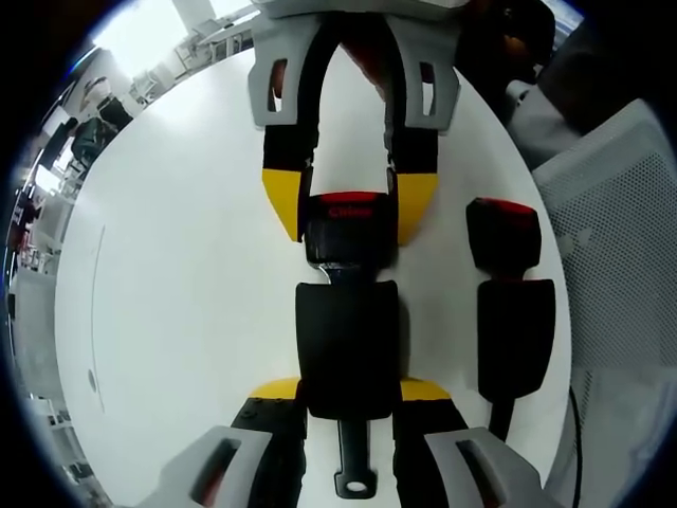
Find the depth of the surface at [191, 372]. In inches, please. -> That's 5.2 in.
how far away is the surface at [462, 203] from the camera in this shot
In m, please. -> Roughly 0.147 m.
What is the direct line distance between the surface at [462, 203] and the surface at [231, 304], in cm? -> Somewhere around 18.3 cm.
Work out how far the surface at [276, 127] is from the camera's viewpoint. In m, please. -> Approximately 0.087 m.
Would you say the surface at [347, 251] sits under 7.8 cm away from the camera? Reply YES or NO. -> NO
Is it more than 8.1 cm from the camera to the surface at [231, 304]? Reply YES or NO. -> YES
